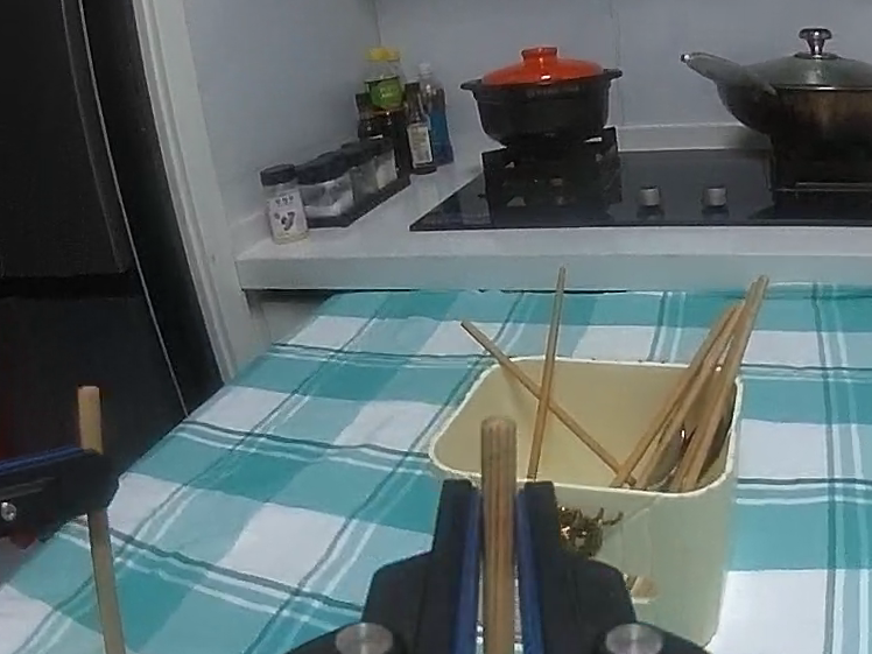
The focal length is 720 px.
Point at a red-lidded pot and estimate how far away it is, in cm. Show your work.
Position in the image: (540, 100)
Endpoints: (472, 94), (607, 97)
Span in pixels = sqrt((607 - 472)^2 + (97 - 94)^2) = 135 px
Actual span: about 20.4 cm
Depth = focal length * actual span / span in pixels = 720 * 20.4 / 135 = 108.8 cm
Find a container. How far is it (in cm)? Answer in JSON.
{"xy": [663, 536], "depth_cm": 33.1}
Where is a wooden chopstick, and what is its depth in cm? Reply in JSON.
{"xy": [540, 421], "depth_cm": 44.8}
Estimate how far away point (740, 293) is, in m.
0.779
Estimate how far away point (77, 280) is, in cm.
109.0
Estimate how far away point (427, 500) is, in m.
0.535
